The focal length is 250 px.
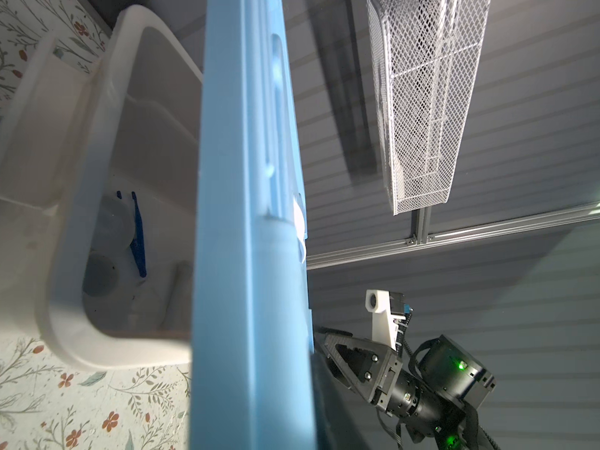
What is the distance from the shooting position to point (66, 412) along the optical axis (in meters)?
0.21

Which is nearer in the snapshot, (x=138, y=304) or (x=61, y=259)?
(x=61, y=259)

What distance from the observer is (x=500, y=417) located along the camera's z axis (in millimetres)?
687

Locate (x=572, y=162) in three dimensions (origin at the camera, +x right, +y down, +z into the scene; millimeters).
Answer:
(650, -139, 669)

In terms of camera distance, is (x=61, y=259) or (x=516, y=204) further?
(x=516, y=204)

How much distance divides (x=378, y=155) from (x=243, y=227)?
61.6 cm

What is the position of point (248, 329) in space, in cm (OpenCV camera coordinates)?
(-1.2, 2.1, 5.5)

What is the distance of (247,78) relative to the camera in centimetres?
7.3

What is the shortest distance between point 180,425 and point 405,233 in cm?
83.0

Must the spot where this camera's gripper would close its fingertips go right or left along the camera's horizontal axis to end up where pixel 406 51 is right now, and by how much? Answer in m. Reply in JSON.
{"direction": "right", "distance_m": 0.134}

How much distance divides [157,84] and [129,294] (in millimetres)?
228

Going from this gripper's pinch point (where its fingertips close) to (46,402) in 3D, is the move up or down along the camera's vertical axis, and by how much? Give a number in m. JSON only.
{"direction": "down", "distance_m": 0.096}

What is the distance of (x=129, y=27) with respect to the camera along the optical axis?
0.527 feet

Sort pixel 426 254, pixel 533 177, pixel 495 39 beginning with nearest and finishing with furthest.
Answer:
pixel 495 39 → pixel 533 177 → pixel 426 254

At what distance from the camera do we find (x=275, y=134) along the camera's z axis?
76 mm

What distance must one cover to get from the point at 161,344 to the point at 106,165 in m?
0.10

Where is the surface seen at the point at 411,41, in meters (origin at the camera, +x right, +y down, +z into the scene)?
(0.127, -0.198, 0.305)

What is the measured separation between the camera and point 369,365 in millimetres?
325

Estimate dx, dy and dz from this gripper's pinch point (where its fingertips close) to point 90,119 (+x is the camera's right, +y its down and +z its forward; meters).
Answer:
(-0.103, -0.104, 0.032)

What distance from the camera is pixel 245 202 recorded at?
6.2 centimetres

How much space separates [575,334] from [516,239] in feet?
0.87

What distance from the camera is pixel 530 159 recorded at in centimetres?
65.3

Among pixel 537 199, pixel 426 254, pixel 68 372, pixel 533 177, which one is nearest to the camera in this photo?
pixel 68 372

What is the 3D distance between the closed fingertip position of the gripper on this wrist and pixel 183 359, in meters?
0.09

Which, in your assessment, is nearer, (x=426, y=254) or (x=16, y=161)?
(x=16, y=161)

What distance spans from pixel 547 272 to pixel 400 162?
0.63 metres

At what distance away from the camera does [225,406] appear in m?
0.05
